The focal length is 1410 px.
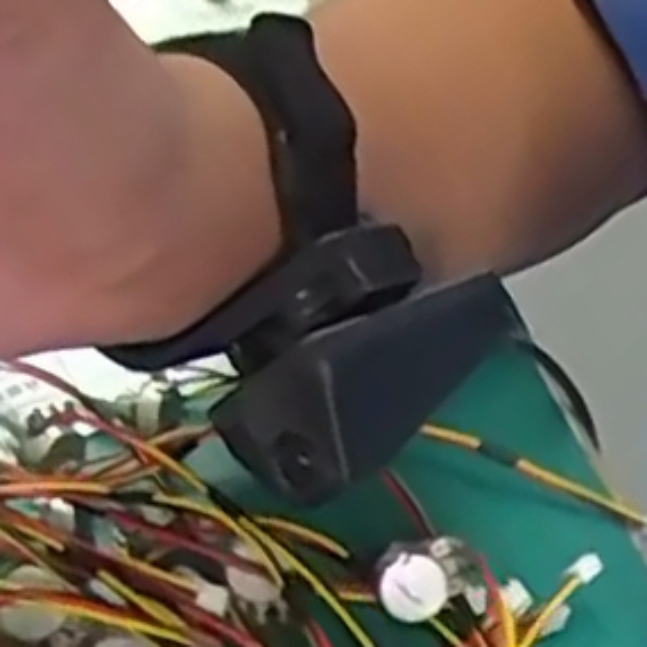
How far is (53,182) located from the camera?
0.221m

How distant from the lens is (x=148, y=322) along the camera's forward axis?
10.83 inches

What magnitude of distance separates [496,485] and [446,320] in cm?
8.4

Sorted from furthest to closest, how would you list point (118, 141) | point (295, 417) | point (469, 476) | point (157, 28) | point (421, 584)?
point (157, 28) > point (469, 476) > point (421, 584) > point (295, 417) > point (118, 141)

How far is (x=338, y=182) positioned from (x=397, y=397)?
47 mm

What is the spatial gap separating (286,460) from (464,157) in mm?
112

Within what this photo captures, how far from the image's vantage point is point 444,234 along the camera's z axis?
1.150ft

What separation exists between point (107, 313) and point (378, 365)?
0.054 meters

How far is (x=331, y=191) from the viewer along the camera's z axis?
29.1cm

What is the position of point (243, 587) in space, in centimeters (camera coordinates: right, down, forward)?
(-1.9, 6.1, 32.9)

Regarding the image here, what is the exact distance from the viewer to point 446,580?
326 mm

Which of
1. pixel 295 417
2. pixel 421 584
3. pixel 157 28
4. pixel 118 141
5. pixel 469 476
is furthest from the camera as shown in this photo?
pixel 157 28

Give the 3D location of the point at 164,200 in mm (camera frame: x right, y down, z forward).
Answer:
(-27, -21, 241)

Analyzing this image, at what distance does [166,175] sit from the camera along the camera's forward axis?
0.241 meters

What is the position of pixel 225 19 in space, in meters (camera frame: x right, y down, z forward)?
(-0.033, -0.103, 0.476)

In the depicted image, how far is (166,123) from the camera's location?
239 millimetres

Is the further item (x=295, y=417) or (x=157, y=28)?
(x=157, y=28)

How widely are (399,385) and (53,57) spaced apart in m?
0.102

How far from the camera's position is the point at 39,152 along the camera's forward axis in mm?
215

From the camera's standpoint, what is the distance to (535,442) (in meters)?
0.379

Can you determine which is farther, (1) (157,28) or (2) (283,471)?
(1) (157,28)

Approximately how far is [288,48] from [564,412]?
0.479ft

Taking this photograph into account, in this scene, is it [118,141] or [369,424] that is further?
[369,424]
